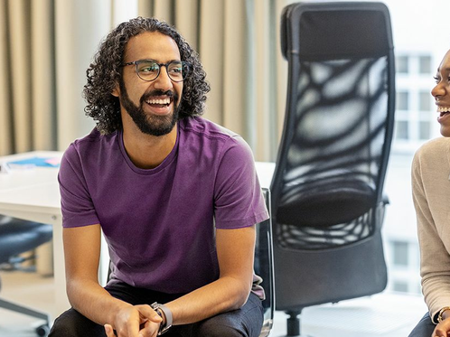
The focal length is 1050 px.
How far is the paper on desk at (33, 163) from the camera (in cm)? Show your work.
Opposite edges: (5, 162), (60, 161)
Physical size ≈ 17.6 cm
Apparent size = √((60 - 5)² + (162 - 161)²) = 55 px
Depth = focal length × physical size / apparent size = 1050 × 17.6 / 55 = 336.0 cm
